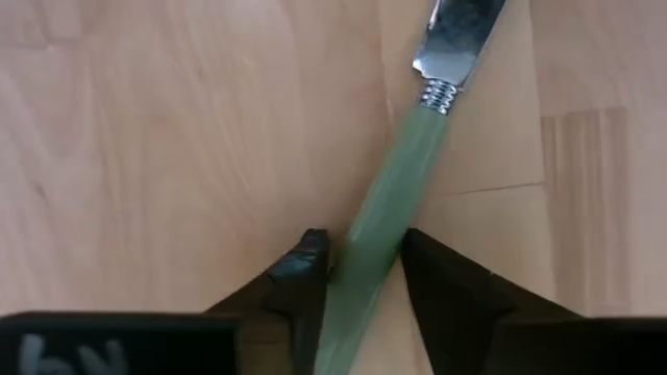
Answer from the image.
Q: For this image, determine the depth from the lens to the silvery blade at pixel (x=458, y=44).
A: 9.7 cm
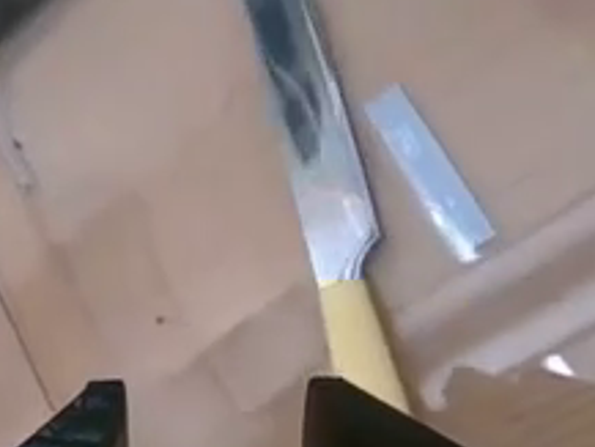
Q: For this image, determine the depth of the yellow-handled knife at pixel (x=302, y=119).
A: 21.2 cm
